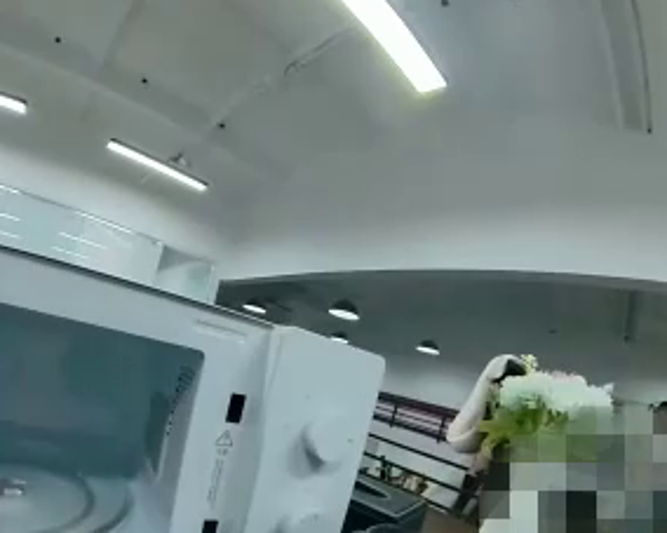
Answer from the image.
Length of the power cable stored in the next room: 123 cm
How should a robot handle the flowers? It should touch them gently and avoid squeezing the petals, since they could be crushed or bent.
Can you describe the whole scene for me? The view is tilted upward in an indoor room with a pale ceiling and bright strip lights. A white microwave with its cooking chamber exposed fills the lower left, and white flowers with green leaves are at the lower right. Round lamps hang in the background, and part of the lower right corner is pixelated.
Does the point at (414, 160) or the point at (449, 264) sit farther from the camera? the point at (414, 160)
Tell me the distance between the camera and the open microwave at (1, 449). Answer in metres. 0.27m
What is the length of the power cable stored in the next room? The power cable stored in the next room is 123 cm long.
